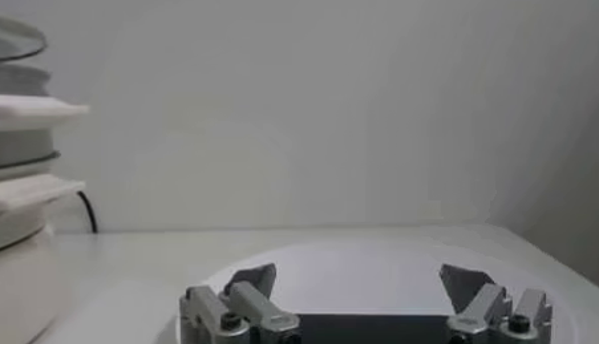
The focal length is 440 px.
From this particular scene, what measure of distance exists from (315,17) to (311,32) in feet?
0.072

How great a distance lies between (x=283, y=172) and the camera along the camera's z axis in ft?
2.265

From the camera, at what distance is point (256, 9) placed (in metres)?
0.650

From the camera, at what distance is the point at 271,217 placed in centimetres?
70.4

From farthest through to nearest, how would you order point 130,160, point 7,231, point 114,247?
1. point 130,160
2. point 114,247
3. point 7,231

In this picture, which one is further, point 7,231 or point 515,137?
point 515,137

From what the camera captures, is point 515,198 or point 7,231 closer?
point 7,231

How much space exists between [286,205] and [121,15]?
0.373m

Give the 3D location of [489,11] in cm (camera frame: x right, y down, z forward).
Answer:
(29.2, -24.7, 64.1)

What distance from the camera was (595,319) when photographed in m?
0.375

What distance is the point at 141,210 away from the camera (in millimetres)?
706

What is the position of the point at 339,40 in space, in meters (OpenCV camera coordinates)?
(0.061, -0.199, 0.654)

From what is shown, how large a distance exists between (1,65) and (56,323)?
23.1cm

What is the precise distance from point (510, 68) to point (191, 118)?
19.81 inches

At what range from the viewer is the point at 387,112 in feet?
2.204

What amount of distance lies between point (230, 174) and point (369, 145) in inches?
8.79

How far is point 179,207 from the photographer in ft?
2.309

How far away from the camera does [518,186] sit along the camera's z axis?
0.690m

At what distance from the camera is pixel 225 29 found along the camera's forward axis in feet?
2.156

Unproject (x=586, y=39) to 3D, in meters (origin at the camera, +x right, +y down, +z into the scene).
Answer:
(0.456, -0.212, 0.647)

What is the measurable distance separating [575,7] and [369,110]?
36.2 centimetres

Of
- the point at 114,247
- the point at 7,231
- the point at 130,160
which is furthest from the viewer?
the point at 130,160
